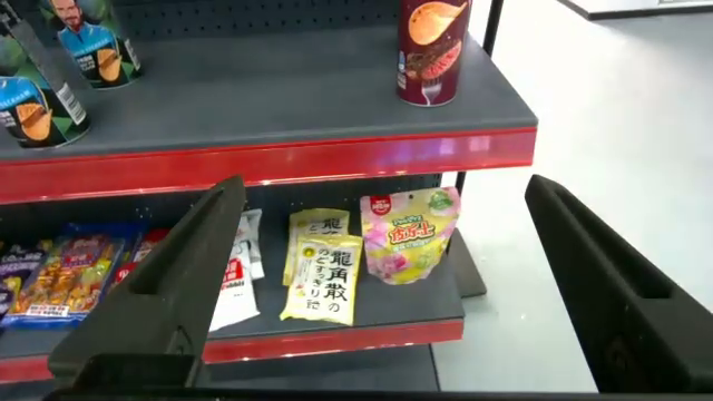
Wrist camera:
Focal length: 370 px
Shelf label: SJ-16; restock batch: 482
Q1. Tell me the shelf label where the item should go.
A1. The shelf label is SJ-16.

Q2. Given 1000 millimetres, is the spot at pixel (469, 68) nearer the camera than that? True or false?
A2. true

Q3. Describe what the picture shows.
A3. A black two-fingered gripper is open in front of dark shelves with red edges that hold cans and colourful snack packets.

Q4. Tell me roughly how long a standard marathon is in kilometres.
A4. A standard marathon is about 42.2 kilometres long.

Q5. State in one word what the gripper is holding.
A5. Nothing

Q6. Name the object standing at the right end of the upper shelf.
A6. It is a dark red can with pictures of food on it.

